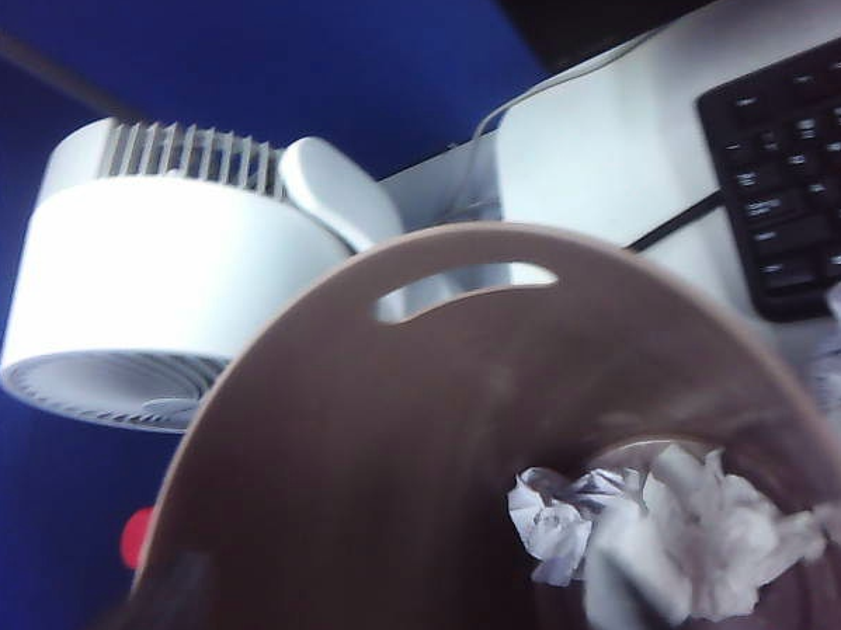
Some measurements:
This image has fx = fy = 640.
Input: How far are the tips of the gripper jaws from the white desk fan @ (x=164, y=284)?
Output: That's about 26.5 centimeters.
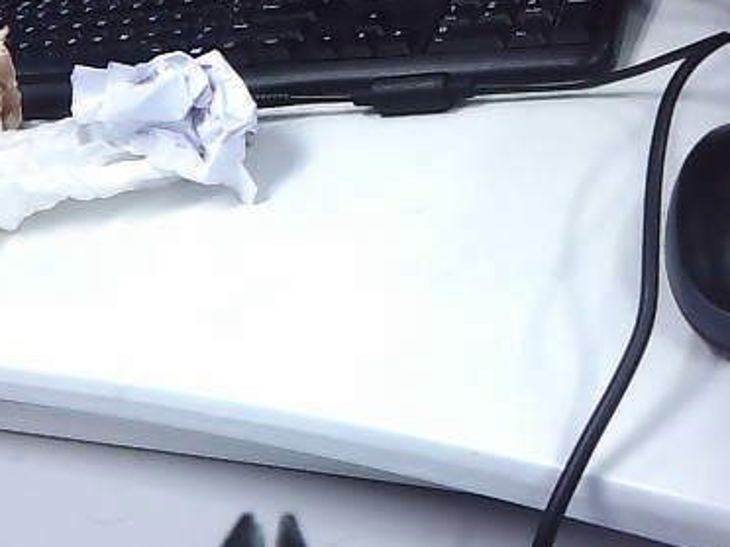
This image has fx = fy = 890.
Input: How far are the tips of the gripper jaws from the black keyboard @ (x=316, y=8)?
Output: That's about 39.1 centimeters.
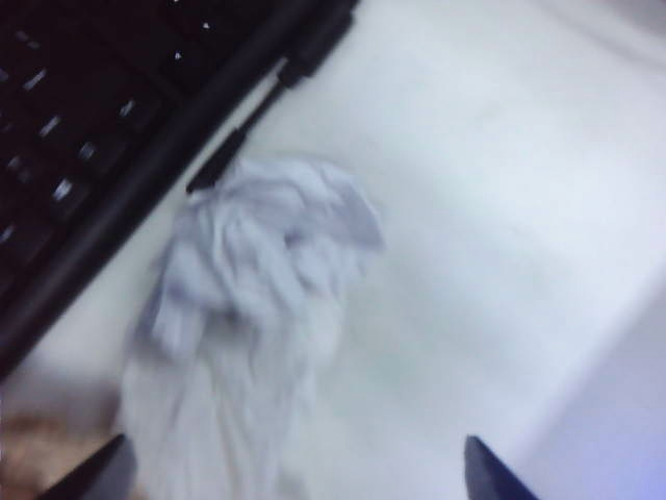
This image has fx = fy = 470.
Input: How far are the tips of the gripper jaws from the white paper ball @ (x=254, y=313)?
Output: That's about 11.0 centimeters.
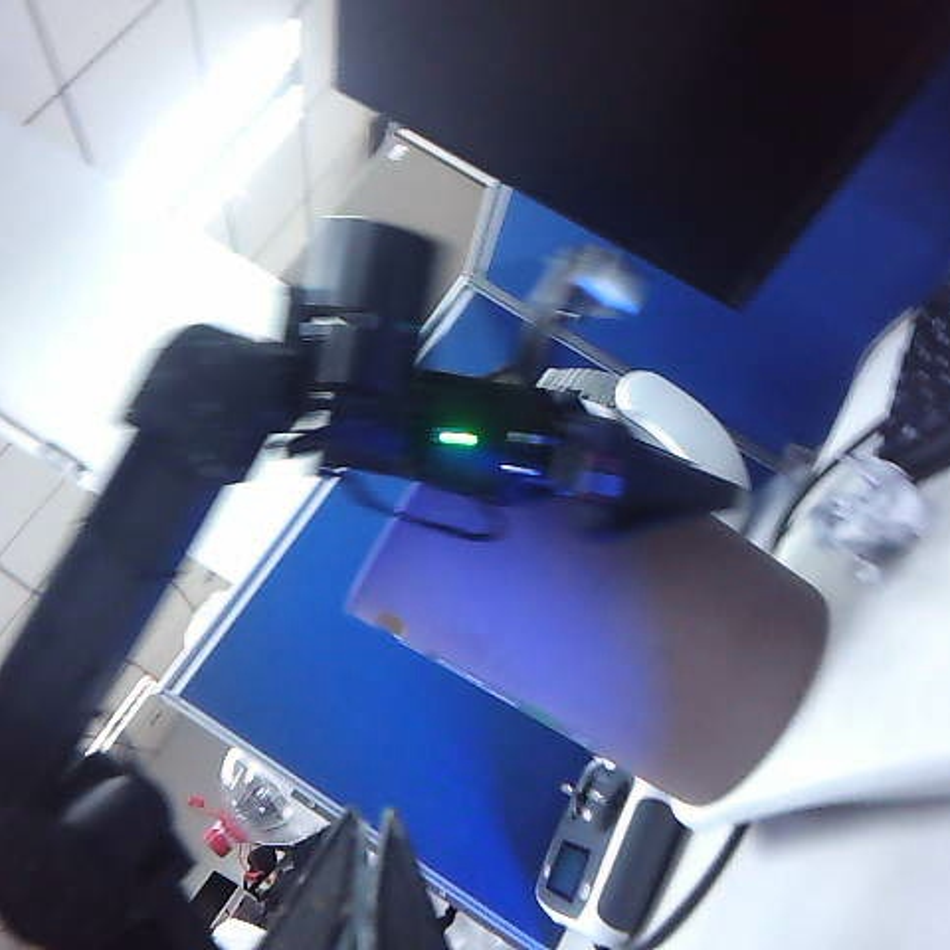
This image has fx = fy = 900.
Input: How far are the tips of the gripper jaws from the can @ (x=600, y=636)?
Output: That's about 43.9 centimeters.
